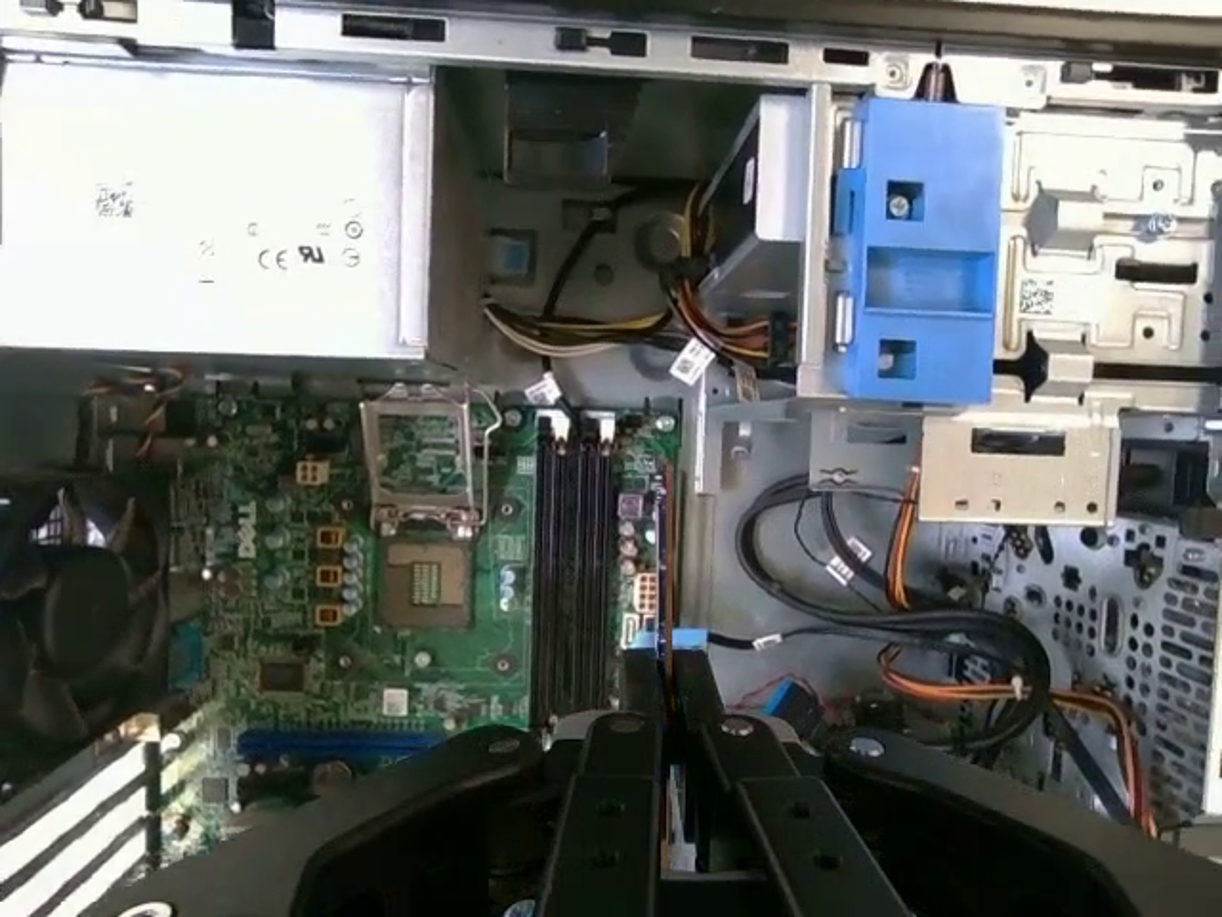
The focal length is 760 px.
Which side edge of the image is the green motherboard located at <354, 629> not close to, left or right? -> right
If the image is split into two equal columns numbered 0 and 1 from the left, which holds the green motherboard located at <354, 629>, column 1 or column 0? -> column 0
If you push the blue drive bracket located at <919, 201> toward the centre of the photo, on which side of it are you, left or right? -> right
